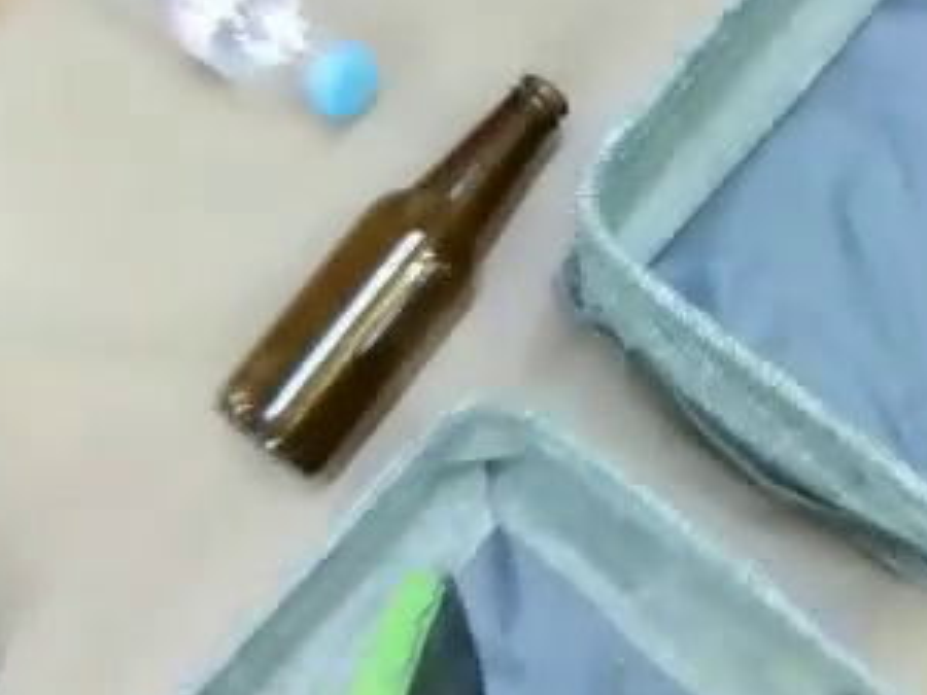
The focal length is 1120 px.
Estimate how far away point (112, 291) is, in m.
0.483
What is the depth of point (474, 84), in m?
0.510
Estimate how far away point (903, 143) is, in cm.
48.4
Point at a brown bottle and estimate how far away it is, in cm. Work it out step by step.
Location: (384, 294)
Opposite edges: (265, 445), (551, 88)
Size in the image = √((551 − 265)² + (445 − 88)²) = 457 px
Actual size ≈ 18.6 cm
Depth = focal length × actual size / size in the image = 1120 × 18.6 / 457 = 45.6 cm
